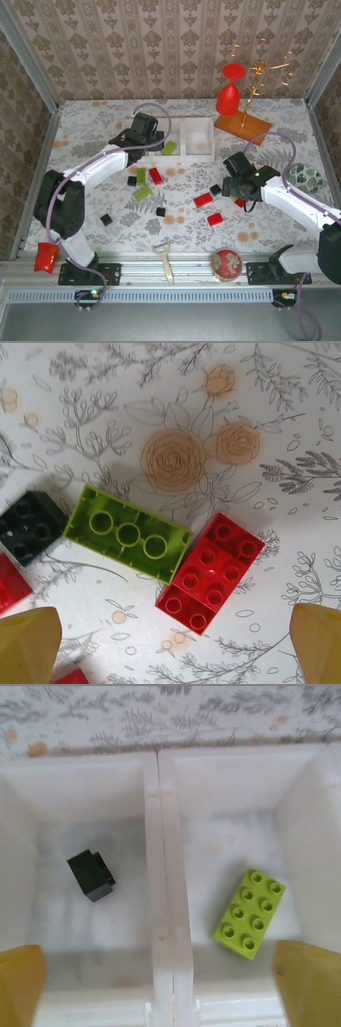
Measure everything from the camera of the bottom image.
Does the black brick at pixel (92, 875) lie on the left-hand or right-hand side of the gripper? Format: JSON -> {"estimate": "left"}
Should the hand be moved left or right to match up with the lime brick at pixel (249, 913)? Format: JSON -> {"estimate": "right"}
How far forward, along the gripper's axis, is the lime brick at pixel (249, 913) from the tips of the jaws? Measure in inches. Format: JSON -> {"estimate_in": 4.0}
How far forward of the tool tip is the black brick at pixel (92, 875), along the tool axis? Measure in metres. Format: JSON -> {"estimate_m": 0.113}
